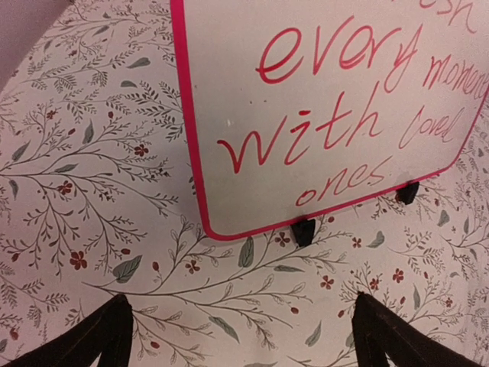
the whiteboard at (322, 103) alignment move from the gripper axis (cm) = 5.0 right; 6.4 up
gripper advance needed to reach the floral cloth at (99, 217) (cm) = 12.1
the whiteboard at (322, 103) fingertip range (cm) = 12.7
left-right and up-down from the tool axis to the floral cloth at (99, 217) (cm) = 13.6 left; 4.0 down
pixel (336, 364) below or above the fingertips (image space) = below
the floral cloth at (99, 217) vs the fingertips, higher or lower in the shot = higher
